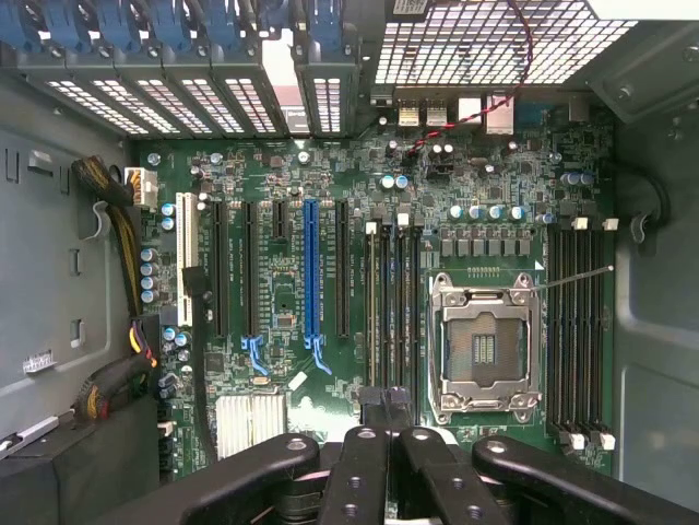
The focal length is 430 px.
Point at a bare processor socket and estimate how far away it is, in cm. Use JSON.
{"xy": [481, 343], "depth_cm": 29.0}
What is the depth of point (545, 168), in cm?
29.1
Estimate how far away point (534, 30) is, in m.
0.19
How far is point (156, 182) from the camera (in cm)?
28.5
